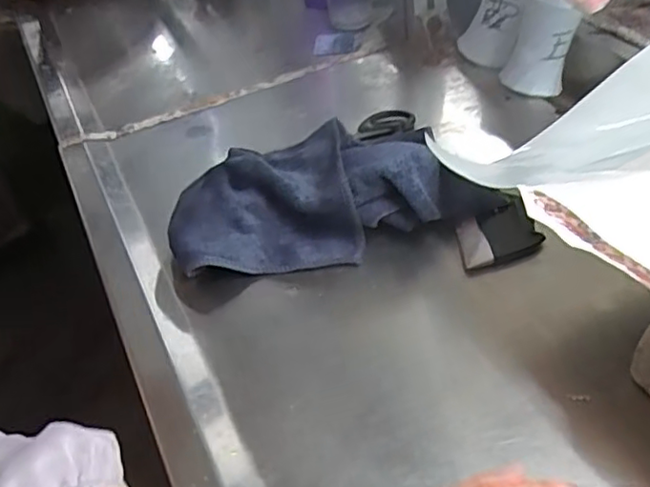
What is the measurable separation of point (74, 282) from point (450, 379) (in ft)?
4.640

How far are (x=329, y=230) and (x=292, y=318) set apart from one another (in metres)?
0.078

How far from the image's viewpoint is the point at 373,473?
1.097 ft

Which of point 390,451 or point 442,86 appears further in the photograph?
point 442,86

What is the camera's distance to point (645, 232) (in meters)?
0.377

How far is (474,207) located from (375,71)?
0.261 m

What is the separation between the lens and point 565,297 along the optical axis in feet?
1.351

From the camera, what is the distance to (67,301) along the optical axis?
160.8 cm

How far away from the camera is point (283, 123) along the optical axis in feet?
2.089

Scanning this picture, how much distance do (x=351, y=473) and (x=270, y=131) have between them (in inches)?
15.37

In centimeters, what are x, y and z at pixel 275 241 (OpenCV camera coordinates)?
(-3.7, -0.1, 46.9)

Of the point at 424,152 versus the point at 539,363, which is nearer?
the point at 539,363

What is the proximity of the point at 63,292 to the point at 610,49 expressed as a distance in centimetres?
141.4

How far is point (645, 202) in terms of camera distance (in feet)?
1.225

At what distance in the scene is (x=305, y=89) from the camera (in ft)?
2.216

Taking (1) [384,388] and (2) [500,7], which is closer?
(1) [384,388]

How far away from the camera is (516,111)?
589mm

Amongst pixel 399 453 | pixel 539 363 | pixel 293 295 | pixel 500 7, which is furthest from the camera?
pixel 500 7

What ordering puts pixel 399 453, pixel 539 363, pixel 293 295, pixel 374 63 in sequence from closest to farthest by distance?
pixel 399 453, pixel 539 363, pixel 293 295, pixel 374 63

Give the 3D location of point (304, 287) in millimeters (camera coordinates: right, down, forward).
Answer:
(-15, 31, 448)

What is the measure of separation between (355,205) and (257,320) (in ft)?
0.358

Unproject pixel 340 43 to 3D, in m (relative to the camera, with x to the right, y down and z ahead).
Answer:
(0.017, -0.227, 0.720)

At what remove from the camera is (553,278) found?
424 mm
